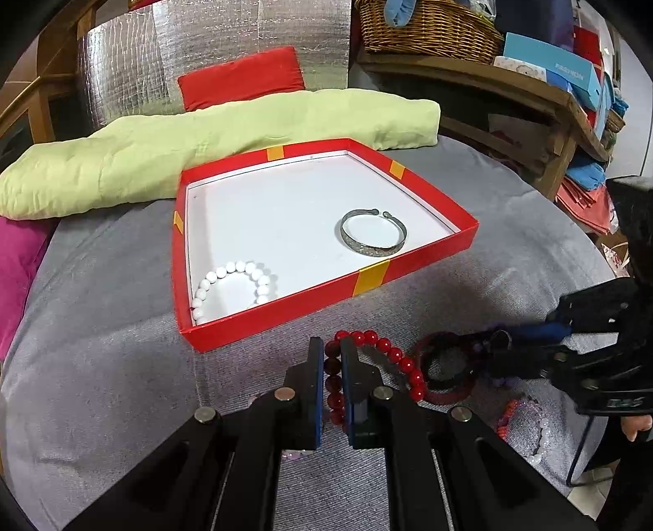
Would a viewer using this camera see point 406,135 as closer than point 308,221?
No

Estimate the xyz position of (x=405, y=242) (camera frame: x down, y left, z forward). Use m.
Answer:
(-0.022, -0.073, 0.227)

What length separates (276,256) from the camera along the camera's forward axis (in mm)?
215

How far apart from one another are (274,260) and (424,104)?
468 mm

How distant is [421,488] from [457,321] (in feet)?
0.498

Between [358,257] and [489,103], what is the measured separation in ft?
2.985

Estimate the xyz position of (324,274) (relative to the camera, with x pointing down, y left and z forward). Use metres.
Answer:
(0.007, 0.002, 0.201)

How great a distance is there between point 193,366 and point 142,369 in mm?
46

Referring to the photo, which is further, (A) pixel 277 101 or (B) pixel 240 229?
(A) pixel 277 101

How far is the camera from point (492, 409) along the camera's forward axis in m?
0.118

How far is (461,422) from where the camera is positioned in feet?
0.194

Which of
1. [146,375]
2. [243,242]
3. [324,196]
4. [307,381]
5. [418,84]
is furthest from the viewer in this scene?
[418,84]

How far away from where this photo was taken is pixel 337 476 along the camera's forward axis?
100 mm

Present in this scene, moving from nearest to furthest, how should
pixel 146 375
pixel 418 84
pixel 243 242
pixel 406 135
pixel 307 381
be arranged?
pixel 307 381 < pixel 146 375 < pixel 243 242 < pixel 406 135 < pixel 418 84

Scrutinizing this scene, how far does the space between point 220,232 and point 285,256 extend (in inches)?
3.16

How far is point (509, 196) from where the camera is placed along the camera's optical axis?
1.120 ft

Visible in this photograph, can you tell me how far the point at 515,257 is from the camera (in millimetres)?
224

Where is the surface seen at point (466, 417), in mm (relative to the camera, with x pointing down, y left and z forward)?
(47, -44, 61)

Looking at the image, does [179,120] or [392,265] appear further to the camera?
[179,120]

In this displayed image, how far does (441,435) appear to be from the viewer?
61mm

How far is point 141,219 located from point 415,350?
1.158 ft

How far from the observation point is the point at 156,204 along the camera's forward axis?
29.8 cm

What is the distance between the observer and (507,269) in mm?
209
